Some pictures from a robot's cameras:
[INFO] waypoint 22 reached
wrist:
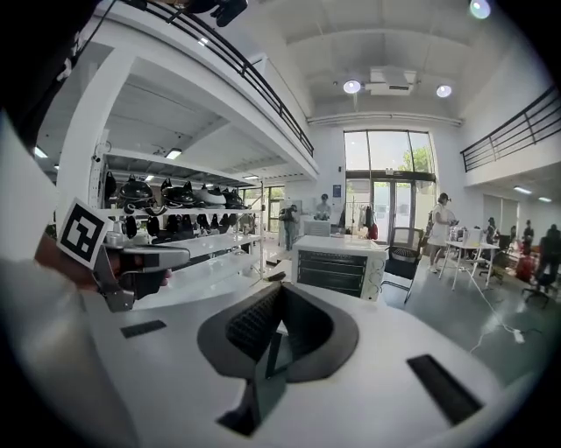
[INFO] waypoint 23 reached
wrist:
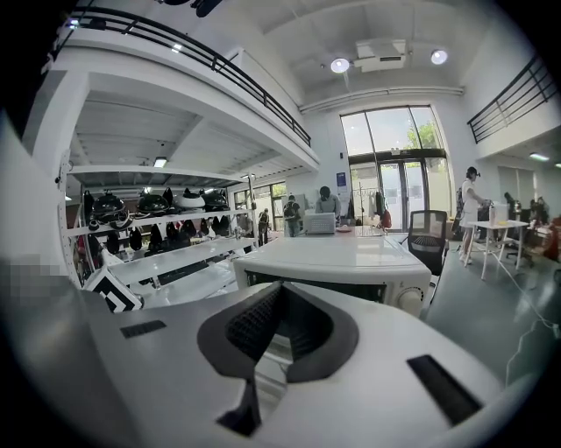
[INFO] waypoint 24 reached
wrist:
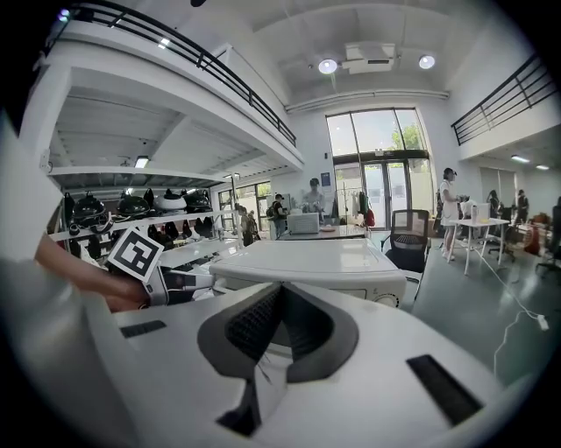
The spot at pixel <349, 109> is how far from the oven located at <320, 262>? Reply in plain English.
I get 5.731 metres.

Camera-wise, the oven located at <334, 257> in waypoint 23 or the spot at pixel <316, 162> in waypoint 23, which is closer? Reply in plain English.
The nearer one is the oven located at <334, 257> in waypoint 23.

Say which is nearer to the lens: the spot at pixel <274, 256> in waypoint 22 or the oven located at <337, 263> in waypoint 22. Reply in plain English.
The oven located at <337, 263> in waypoint 22 is the nearer one.

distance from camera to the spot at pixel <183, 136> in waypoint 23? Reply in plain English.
Looks like 1.690 metres.

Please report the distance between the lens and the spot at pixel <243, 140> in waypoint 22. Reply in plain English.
Close to 2.554 metres.

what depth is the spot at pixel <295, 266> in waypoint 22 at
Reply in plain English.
0.629 metres or so.

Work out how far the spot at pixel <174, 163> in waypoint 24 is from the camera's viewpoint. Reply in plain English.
About 2.756 metres.

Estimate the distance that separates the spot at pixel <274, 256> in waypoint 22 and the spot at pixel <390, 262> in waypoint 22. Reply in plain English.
That's roughly 3.015 metres.

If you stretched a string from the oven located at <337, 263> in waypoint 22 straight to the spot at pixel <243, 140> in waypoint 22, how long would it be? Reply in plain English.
Roughly 2.969 metres in a straight line.

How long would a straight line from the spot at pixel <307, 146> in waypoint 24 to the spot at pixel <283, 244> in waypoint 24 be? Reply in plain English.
Around 4.823 metres, point to point.

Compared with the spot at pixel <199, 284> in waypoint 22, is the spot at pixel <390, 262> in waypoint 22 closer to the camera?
no

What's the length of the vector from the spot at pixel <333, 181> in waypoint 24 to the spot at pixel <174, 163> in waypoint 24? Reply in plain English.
4.780 metres

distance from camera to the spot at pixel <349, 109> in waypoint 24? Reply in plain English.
Estimated at 3.662 metres.

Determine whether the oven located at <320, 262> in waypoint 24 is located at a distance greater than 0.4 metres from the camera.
no

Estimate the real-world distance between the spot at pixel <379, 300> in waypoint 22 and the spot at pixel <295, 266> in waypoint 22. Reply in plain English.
About 0.472 metres.

